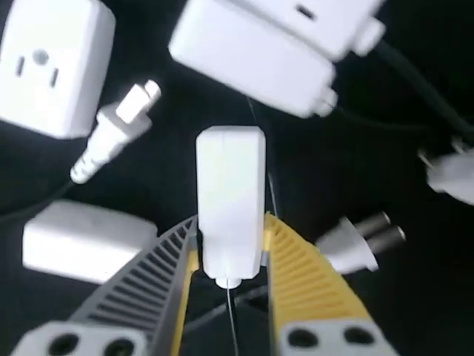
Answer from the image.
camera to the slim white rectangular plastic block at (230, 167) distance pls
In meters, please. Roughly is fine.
That's 0.11 meters.

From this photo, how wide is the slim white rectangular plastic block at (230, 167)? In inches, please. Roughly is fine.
Something like 1 inch.

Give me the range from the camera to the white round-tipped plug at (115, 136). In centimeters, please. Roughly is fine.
About 12 centimeters from the camera.

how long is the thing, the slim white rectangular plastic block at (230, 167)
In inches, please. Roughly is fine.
It's about 2 inches long.

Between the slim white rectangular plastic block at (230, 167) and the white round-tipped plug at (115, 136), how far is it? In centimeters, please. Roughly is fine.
Close to 5 centimeters.

